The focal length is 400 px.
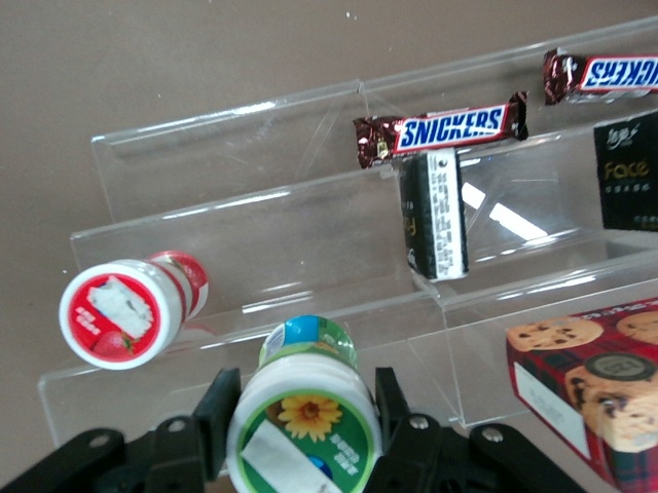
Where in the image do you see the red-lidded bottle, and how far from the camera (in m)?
(128, 311), 0.194 m

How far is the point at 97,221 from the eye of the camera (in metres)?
0.36

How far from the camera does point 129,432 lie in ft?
1.23

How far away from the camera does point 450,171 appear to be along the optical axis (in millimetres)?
222

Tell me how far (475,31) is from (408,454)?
1.251 ft

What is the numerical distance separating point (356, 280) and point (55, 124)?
1.005 ft

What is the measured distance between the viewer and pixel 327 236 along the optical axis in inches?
14.45

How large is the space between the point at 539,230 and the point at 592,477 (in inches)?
10.25

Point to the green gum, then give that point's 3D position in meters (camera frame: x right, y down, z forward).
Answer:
[302,427], at (-0.010, 0.060, 0.131)

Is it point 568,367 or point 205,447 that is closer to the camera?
point 205,447

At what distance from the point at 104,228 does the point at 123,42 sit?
0.17 meters

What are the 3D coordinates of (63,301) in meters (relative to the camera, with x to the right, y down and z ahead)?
(-0.133, 0.027, 0.193)

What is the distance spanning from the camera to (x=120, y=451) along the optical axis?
0.10m

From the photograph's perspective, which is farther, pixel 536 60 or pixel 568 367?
pixel 536 60

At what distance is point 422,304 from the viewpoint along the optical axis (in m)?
0.23

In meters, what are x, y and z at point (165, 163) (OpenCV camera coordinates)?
(-0.153, -0.076, 0.358)

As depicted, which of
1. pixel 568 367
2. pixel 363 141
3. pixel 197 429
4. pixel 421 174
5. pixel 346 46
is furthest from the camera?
pixel 346 46

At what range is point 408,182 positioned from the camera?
0.794 feet

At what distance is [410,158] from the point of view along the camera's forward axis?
0.24 meters
